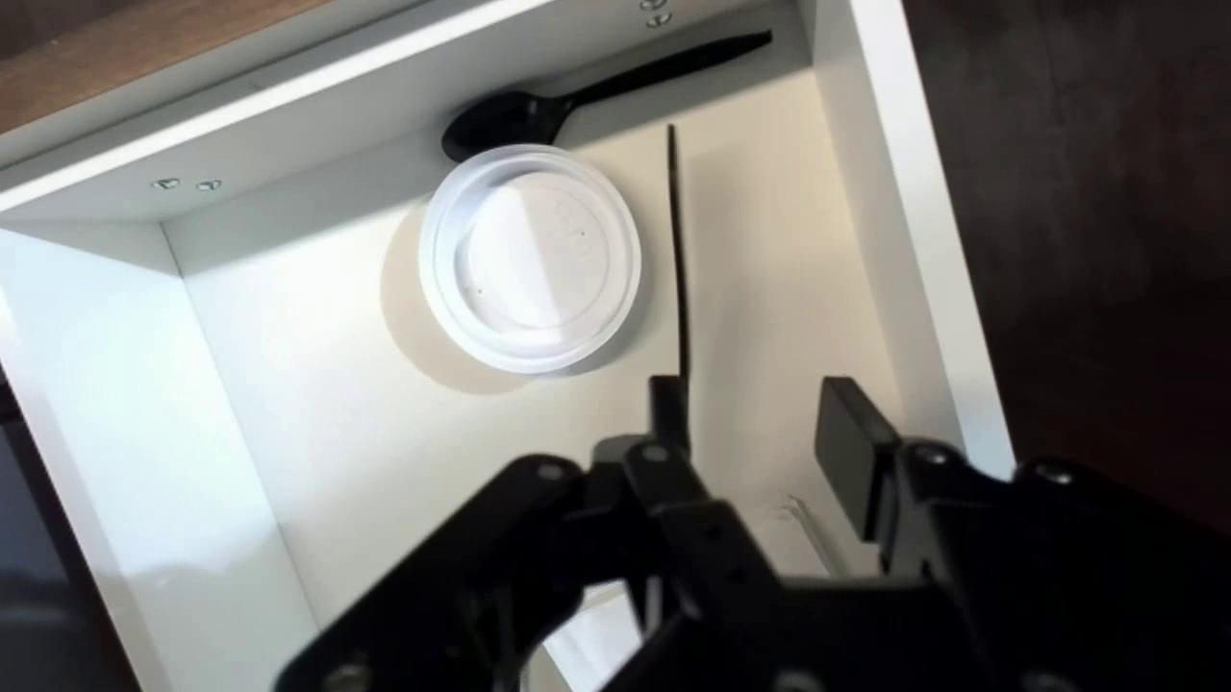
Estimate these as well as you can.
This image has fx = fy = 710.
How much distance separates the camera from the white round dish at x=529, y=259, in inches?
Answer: The depth is 11.8 inches.
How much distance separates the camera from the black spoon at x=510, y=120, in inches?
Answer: The depth is 11.2 inches.
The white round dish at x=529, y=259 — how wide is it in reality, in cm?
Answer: Looks like 9.3 centimeters.
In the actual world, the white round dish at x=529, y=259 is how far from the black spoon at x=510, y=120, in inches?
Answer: My estimate is 2.2 inches.
